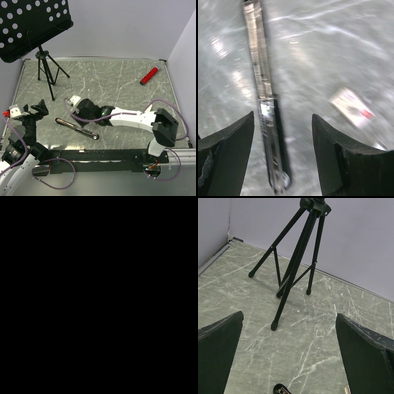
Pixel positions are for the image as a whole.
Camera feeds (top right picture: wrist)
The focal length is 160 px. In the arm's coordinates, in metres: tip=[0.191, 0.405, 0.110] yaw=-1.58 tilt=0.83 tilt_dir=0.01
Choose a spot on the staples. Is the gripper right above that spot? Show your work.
Staples: at (351, 108)
Where the gripper would land: (286, 106)
Offset right in the image ~ 0.094 m
Offset up in the image ~ -0.001 m
Image right, in the arm's axes = (cos(yaw), sin(yaw)) = (cos(-1.58), sin(-1.58)) = (-0.009, -1.000)
Image up, in the arm's axes = (-sin(yaw), cos(yaw)) = (1.000, -0.009)
Move = offset right * image right + offset up * image up = 0.094 * (-0.009, -1.000) + (-0.001) * (1.000, -0.009) = (-0.002, -0.094) m
New position = tip + move = (0.191, 0.405) + (-0.002, -0.094) = (0.189, 0.311) m
Distance to move = sqrt((-0.002)**2 + (-0.094)**2) = 0.094 m
Lined up (within 0.02 m)? 0.094 >= 0.02, so no
